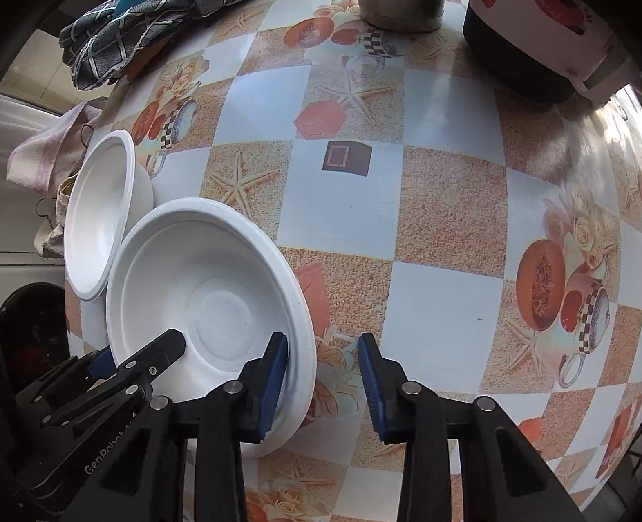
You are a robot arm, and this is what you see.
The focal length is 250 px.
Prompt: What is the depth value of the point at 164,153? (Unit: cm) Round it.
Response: Maybe 16 cm.

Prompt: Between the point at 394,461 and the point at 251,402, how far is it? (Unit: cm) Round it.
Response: 12 cm

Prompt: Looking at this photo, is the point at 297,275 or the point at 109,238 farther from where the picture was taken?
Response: I'd go with the point at 109,238.

